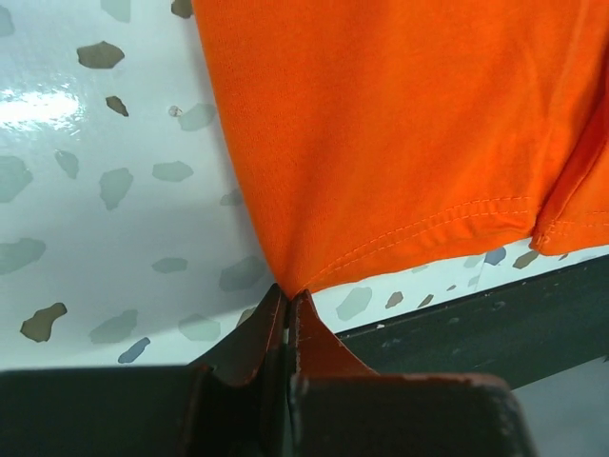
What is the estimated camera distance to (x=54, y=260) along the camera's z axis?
0.381ft

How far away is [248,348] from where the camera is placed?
84 mm

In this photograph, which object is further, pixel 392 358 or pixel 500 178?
pixel 392 358

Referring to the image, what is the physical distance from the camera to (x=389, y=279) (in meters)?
0.17

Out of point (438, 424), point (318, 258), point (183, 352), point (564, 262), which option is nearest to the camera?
point (438, 424)

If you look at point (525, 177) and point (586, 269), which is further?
point (586, 269)

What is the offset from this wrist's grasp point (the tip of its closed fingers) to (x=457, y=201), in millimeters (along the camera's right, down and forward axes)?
(68, -37, 3)

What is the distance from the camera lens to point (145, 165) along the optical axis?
0.11 meters

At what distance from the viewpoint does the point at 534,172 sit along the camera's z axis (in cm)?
15.6

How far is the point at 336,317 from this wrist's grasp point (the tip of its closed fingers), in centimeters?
3.7

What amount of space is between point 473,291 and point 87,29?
198 millimetres

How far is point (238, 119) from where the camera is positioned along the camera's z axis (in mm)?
105

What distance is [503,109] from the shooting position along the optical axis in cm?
13.4

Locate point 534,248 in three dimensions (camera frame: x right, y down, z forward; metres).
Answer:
(0.115, 0.008, 0.189)

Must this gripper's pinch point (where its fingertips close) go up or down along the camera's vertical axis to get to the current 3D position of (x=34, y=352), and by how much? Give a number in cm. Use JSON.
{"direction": "down", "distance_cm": 1.9}

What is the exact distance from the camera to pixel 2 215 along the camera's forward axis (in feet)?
0.34

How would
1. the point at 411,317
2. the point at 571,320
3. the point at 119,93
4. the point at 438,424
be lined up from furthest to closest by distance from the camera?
the point at 571,320, the point at 411,317, the point at 119,93, the point at 438,424

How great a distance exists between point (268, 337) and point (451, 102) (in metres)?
0.10

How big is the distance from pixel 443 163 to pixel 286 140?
62mm

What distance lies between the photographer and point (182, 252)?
5.10 inches

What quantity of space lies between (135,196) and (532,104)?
0.14 metres

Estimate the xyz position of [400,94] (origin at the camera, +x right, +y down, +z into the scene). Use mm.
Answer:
(29, -44, 118)

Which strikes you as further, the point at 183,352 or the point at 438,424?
the point at 183,352

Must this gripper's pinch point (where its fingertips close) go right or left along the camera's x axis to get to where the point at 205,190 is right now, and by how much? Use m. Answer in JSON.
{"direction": "left", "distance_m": 0.026}

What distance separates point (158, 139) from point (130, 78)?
1.7 cm

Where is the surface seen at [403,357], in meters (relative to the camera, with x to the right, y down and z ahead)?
(0.052, 0.070, 0.207)

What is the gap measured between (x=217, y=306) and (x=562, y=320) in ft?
0.76
